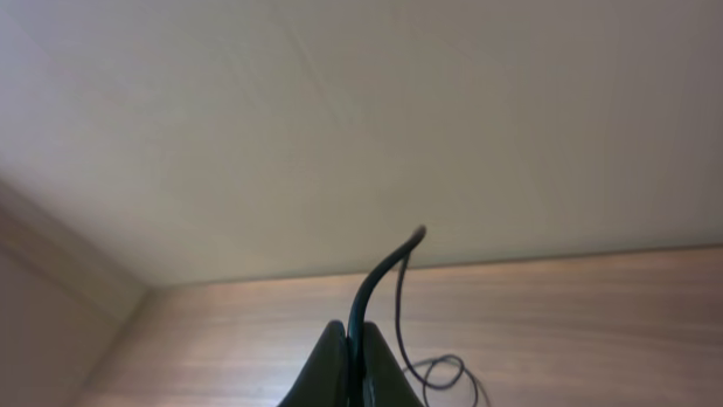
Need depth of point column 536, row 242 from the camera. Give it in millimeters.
I'd estimate 559 millimeters.
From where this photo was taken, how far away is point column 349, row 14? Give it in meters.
It's 0.383 meters away.
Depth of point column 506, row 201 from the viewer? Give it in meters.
Estimated at 0.518 meters.
